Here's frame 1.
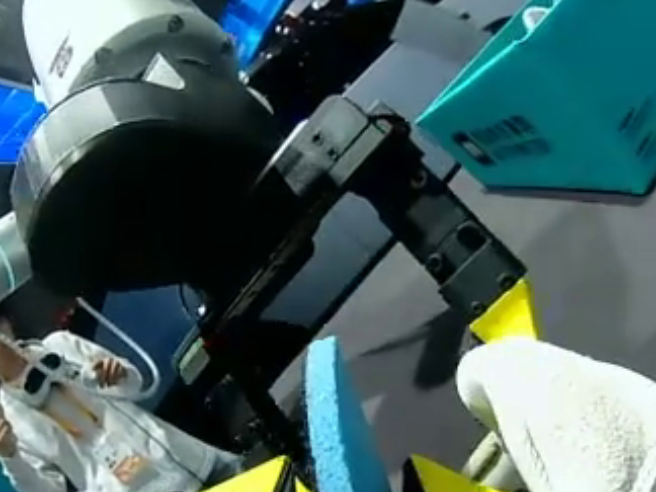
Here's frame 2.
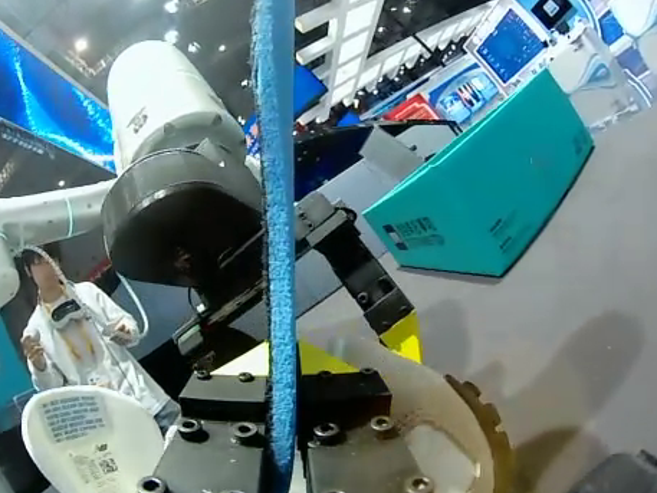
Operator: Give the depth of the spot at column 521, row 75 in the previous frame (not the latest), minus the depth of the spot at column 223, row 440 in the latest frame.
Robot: 0.204 meters.
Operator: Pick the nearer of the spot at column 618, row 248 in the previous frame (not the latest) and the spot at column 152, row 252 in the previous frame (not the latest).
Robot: The spot at column 152, row 252 in the previous frame (not the latest).
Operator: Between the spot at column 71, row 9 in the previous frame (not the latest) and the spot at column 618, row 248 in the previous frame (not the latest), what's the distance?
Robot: Approx. 0.359 meters.
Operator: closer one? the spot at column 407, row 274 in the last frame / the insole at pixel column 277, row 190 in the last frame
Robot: The insole at pixel column 277, row 190 in the last frame.
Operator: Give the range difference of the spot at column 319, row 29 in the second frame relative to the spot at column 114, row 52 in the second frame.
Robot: Approx. 1.905 meters.
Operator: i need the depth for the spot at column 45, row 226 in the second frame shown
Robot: Approx. 0.377 meters.
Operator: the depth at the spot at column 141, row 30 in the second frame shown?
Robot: Approx. 3.677 meters.
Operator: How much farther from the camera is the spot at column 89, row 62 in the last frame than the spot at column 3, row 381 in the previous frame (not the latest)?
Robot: 2.467 meters.
